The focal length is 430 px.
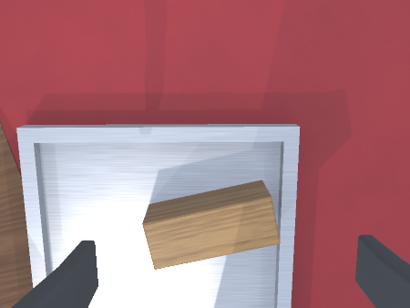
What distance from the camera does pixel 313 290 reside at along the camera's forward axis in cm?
24.8

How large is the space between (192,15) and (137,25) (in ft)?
0.090

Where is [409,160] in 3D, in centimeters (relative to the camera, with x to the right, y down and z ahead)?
(11.0, 0.4, 23.4)

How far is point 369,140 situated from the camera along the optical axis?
23.1 centimetres

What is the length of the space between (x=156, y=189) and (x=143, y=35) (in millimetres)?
79

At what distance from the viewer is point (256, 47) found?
0.220 metres

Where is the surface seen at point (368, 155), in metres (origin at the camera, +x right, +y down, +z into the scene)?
(0.088, 0.001, 0.233)

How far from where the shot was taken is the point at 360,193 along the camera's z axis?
0.237m

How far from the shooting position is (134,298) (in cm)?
24.3

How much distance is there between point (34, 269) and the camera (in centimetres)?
22.9

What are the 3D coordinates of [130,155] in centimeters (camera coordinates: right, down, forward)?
(-3.9, 0.1, 22.6)

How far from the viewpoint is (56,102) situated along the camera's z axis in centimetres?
22.4

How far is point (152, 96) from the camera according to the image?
0.224 metres

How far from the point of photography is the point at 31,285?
24.3 centimetres
